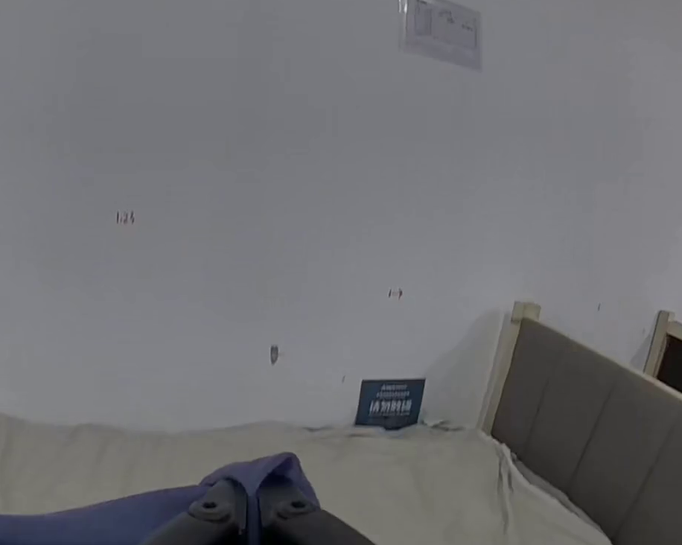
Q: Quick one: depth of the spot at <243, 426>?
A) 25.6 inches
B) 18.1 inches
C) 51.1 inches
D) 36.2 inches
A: D)
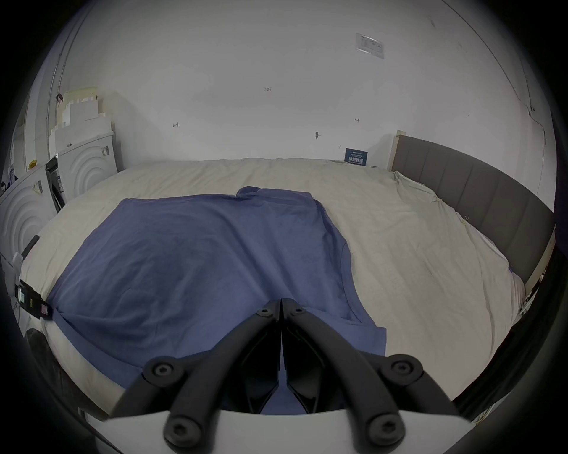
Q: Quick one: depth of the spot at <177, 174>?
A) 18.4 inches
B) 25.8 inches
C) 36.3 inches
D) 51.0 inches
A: B)
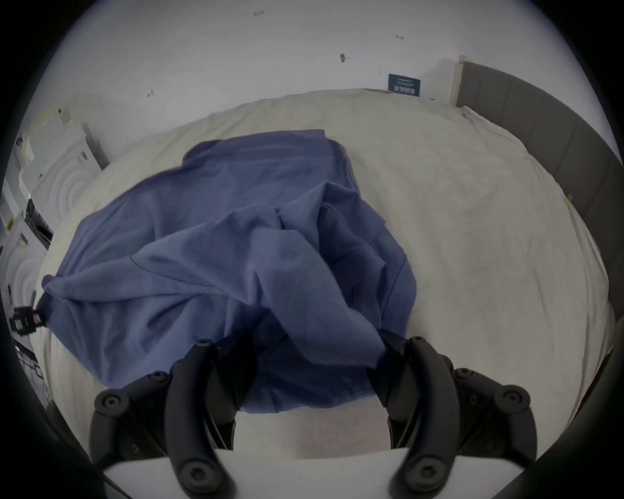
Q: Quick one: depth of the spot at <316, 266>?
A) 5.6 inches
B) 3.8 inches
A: B)
